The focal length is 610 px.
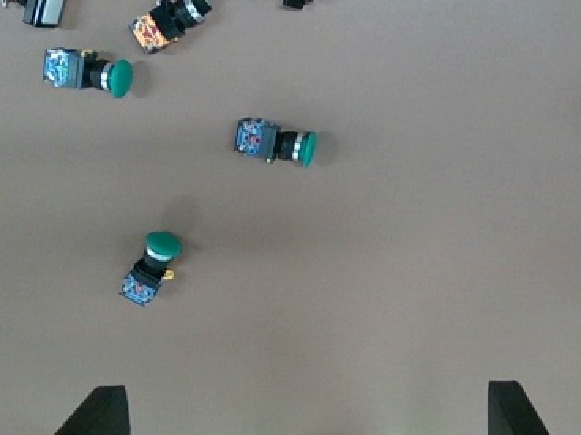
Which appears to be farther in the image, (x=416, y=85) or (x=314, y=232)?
(x=314, y=232)

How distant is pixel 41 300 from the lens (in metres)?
0.726

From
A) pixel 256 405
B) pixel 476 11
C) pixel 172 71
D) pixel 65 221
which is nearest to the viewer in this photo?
pixel 476 11

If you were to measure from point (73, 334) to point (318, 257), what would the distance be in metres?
0.298

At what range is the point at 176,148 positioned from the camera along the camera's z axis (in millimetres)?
654

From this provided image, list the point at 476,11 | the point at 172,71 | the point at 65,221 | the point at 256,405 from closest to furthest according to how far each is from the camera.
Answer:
the point at 476,11
the point at 172,71
the point at 65,221
the point at 256,405

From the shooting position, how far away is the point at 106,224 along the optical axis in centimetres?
68.9

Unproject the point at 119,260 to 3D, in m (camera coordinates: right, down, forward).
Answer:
(-0.188, 0.047, 0.701)

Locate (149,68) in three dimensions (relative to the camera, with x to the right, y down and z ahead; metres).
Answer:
(-0.143, -0.153, 0.630)

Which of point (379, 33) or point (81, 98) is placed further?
point (81, 98)

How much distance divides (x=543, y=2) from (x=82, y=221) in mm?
535

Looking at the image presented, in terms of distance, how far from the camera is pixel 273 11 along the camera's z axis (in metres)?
0.599

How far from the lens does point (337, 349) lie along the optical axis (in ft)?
2.326

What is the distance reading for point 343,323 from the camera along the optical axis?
0.698m

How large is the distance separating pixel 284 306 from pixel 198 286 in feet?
0.326

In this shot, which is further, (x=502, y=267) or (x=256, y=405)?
(x=256, y=405)

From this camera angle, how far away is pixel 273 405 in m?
0.740

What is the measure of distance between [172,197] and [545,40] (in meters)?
0.421

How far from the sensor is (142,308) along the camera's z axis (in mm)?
717

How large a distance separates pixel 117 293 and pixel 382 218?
0.310 meters

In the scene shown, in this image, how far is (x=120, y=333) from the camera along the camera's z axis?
2.392ft

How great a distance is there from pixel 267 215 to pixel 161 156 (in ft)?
0.418

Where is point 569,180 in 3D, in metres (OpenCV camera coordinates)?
(0.295, -0.039, 0.621)
